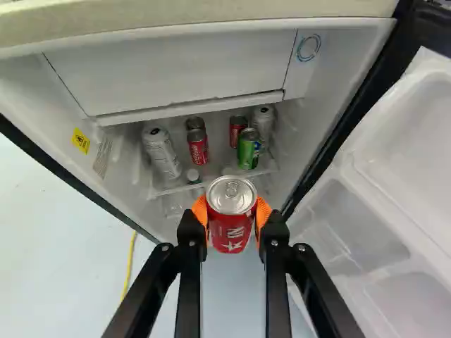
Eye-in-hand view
### how wide would u say the green can at x=248, y=149 is
6.4 cm.

### What's your best estimate of how long the green can at x=248, y=149 is?
12.5 cm.

### Of the red can at x=232, y=228 and the fridge, which is a longer way from the camera?
The fridge.

